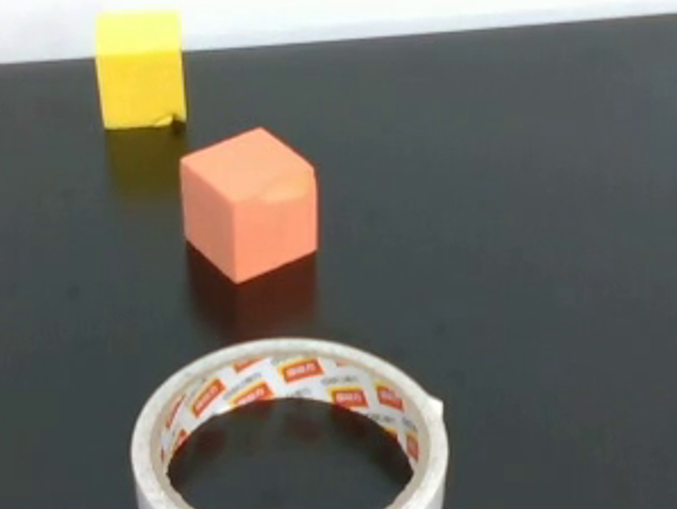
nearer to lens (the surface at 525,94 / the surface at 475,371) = surface at 475,371
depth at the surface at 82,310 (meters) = 0.479
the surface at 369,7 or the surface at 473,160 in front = surface at 473,160
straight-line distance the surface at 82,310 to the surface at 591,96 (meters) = 0.246
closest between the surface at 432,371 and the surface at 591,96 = surface at 432,371
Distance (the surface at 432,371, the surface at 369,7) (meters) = 0.249
